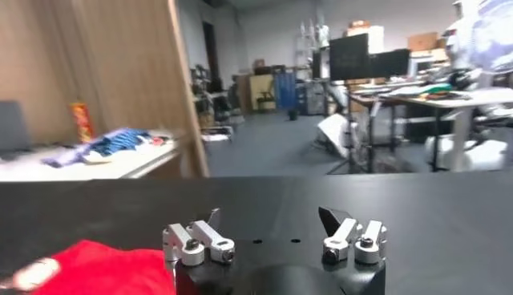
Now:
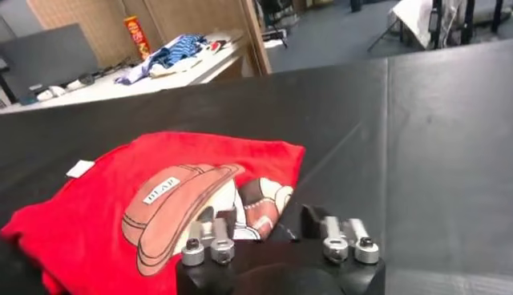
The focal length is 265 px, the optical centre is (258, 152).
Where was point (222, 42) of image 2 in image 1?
[164, 139]
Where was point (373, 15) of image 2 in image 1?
[306, 125]
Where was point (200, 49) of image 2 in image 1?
[142, 143]
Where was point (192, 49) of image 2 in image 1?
[133, 142]
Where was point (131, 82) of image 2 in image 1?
[61, 165]
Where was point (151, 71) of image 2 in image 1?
[85, 158]
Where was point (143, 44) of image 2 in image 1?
[86, 128]
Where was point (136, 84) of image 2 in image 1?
[67, 168]
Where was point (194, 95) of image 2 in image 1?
[125, 190]
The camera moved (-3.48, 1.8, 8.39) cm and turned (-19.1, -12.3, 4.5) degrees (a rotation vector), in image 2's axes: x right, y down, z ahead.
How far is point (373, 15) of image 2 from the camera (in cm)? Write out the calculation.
Match in image 1: (306, 125)
Lens distortion: small
Corrected for the turn = (306, 125) rotated by (19.1, 12.3, -4.5) degrees = (371, 16)
Shift in x = 371 - 373 = -2 px, too small to triangulate
Estimated depth ≈ 437.6 cm
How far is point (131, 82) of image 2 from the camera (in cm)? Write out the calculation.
Match in image 1: (61, 165)
Lens distortion: small
Corrected for the turn = (61, 165) rotated by (19.1, 12.3, -4.5) degrees = (132, 91)
Shift in y = 91 - 82 = 9 px, too small to triangulate
Estimated depth ≈ 94.6 cm
